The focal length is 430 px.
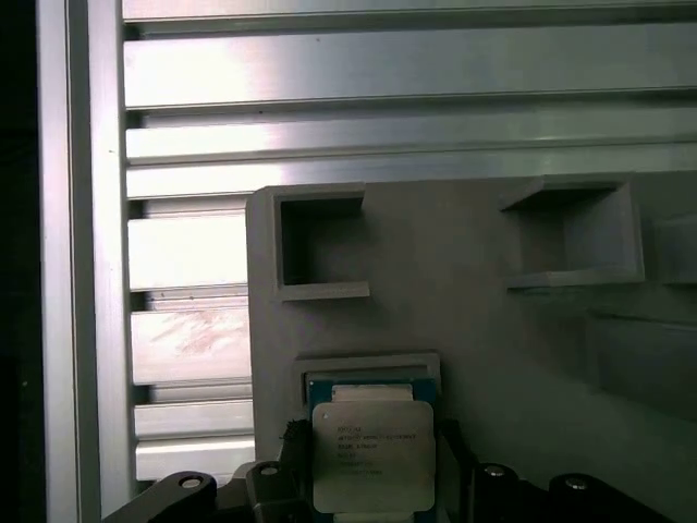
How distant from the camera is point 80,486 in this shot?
0.587 ft

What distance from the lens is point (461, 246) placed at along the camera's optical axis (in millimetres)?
183

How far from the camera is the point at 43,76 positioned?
0.611ft

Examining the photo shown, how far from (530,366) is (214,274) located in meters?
0.140

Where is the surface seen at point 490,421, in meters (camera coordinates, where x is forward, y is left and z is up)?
(0.179, -0.060, -0.064)

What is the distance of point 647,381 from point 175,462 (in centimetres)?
18.5

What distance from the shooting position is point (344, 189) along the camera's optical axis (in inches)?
5.68

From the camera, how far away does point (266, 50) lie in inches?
7.49

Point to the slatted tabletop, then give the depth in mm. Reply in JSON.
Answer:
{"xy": [185, 263], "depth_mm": 186}

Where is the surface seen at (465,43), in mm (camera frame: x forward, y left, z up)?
(193, -53, 101)

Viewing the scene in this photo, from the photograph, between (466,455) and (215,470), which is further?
(215,470)

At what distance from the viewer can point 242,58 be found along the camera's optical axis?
0.190 m

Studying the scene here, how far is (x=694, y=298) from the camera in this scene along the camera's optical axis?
185 mm

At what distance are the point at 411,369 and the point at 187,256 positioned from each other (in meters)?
0.105

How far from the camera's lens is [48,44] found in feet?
0.613

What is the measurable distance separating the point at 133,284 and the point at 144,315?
0.046ft
